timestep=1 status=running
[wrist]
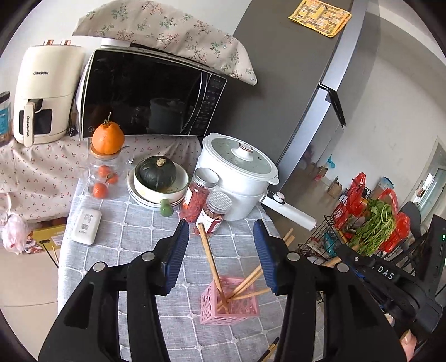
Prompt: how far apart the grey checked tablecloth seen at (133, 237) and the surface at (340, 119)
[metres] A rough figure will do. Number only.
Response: 1.09

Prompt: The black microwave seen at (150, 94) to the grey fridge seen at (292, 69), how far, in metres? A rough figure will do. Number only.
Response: 0.53

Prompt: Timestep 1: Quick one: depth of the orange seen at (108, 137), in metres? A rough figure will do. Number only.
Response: 0.31

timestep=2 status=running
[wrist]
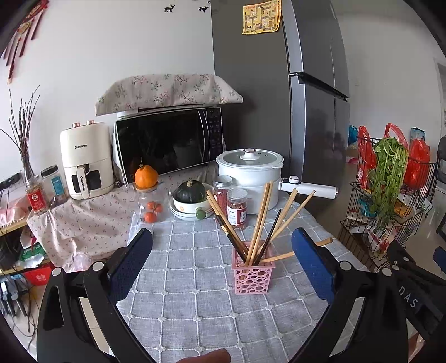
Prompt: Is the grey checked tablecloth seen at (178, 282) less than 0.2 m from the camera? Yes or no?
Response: No

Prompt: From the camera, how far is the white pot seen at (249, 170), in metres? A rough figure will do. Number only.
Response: 0.51

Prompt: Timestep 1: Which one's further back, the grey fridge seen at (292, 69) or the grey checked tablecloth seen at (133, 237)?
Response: grey fridge

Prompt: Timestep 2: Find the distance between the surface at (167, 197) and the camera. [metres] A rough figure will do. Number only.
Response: 0.63

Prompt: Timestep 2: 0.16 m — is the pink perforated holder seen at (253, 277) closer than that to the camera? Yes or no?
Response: No

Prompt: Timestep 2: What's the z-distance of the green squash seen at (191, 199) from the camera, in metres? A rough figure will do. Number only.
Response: 0.56

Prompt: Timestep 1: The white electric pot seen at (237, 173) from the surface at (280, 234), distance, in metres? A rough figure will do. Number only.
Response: 0.81

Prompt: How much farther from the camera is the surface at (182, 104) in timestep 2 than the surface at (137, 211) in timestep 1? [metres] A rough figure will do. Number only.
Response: 0.20

